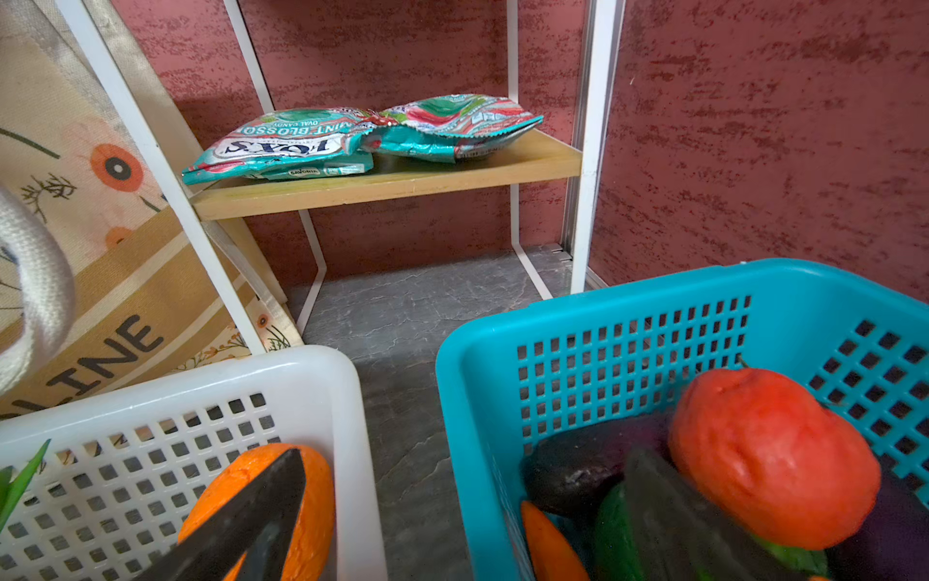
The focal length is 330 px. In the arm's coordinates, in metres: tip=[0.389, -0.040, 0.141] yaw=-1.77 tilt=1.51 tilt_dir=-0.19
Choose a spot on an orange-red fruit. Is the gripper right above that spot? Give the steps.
Orange-red fruit: at (769, 454)
Spot straight below the gripper: (462, 519)
Offset right in the image ~ 0.127 m
Offset up in the image ~ 0.027 m
Image right, in the arm's axes = (cos(yaw), sin(yaw)) = (cos(-1.77), sin(-1.77)) = (-0.198, -0.980)
Image up, in the arm's axes = (-sin(yaw), cos(yaw)) = (0.980, -0.198)
Move = offset right * image right + offset up * image up = 0.127 * (-0.198, -0.980) + 0.027 * (0.980, -0.198) = (0.001, -0.130) m
New position = tip + move = (0.389, -0.040) + (0.001, -0.130) = (0.390, -0.170) m
Length of the move = sqrt(0.001**2 + (-0.130)**2) = 0.130 m
Lined up (within 0.02 m)? 0.130 >= 0.02, so no
